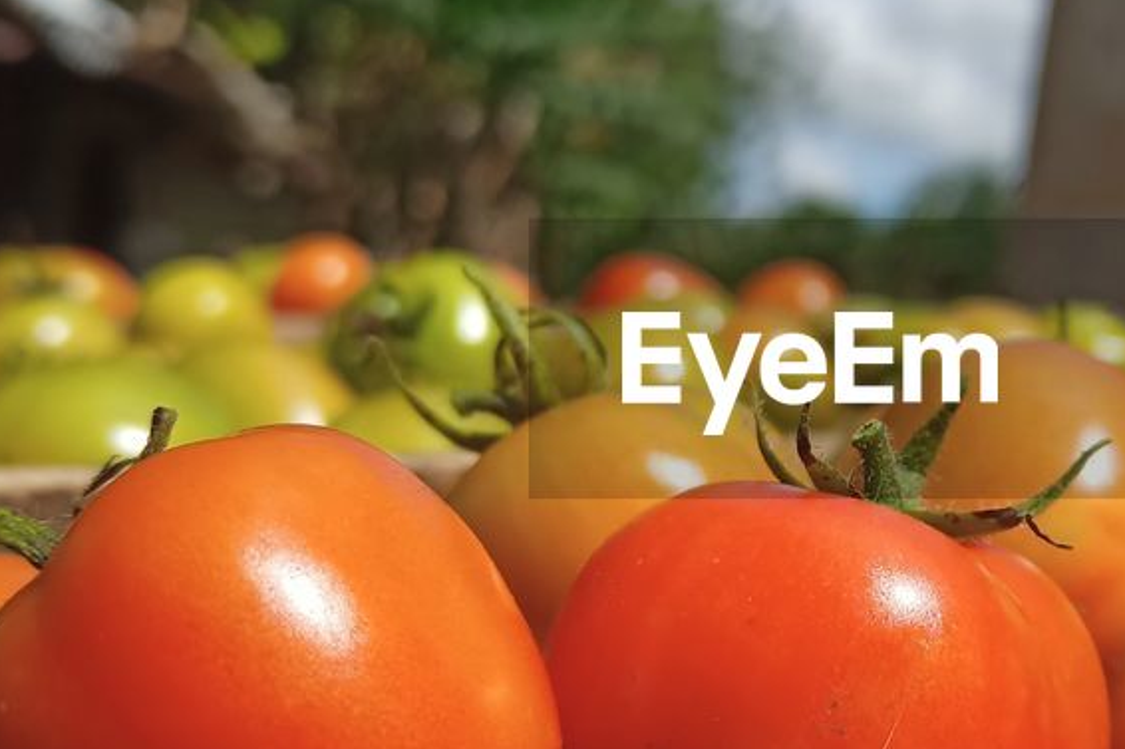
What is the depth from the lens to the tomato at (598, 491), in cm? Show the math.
Opposite edges: (511, 591), (750, 420)
True span parallel to the image plane: about 4.1 cm
Apparent span = sqrt((750 - 511)^2 + (591 - 420)^2) = 294 px
Focal length: about 2010 px
Depth = focal length * true span / apparent span = 2010 * 4.1 / 294 = 28.0 cm
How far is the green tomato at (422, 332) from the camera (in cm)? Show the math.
Opposite edges: (326, 342), (497, 342)
True span parallel to the image plane: about 4.5 cm
Apparent span = 497 - 326 = 171 px
Depth = focal length * true span / apparent span = 2010 * 4.5 / 171 = 52.9 cm
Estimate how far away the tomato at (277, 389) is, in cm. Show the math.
Opposite edges: (196, 384), (339, 379)
True span parallel to the image plane: about 3.5 cm
Apparent span = sqrt((339 - 196)^2 + (384 - 379)^2) = 143 px
Depth = focal length * true span / apparent span = 2010 * 3.5 / 143 = 49.2 cm
